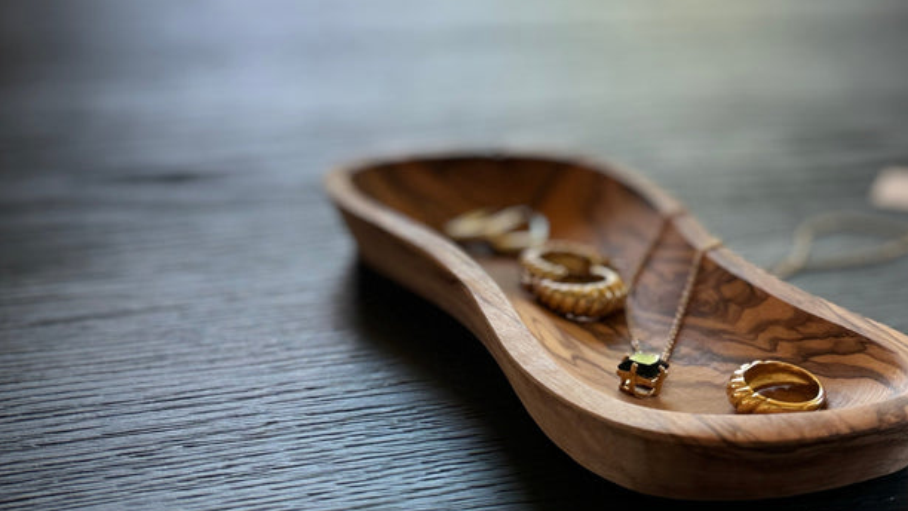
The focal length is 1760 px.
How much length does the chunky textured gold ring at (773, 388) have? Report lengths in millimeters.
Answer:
22 mm
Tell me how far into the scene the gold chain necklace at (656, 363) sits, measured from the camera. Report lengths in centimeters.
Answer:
39.5 cm
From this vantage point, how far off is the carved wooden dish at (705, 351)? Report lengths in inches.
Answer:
16.3 in
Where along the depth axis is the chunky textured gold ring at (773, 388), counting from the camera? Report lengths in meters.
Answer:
0.392 m
